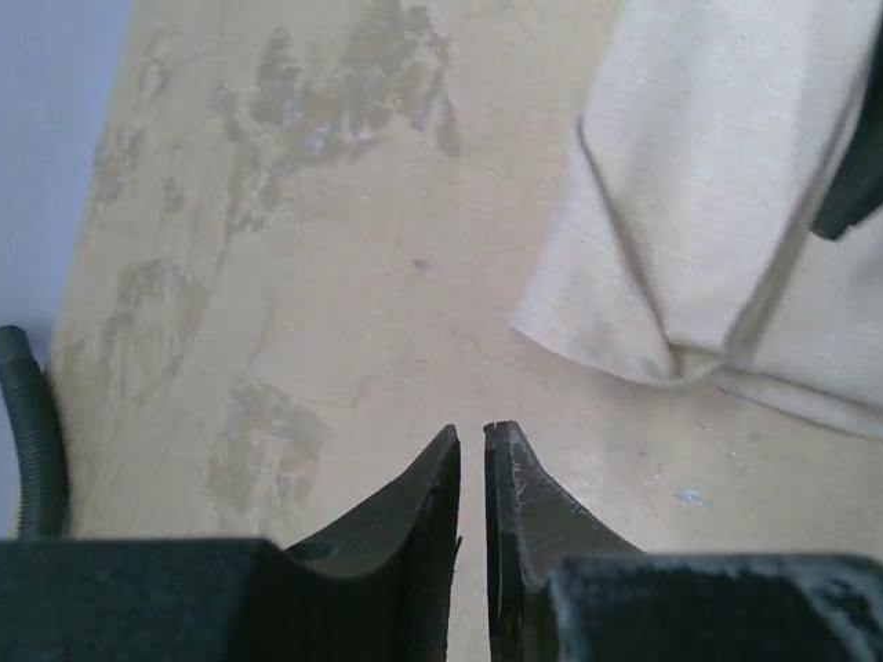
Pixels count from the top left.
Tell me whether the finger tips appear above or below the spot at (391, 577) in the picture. Above
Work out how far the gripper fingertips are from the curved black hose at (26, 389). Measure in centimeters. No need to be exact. 43 cm
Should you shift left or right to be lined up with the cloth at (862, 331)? Right
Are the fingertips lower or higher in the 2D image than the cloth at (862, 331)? Lower
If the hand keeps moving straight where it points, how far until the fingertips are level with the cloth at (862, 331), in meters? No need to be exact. 0.04 m
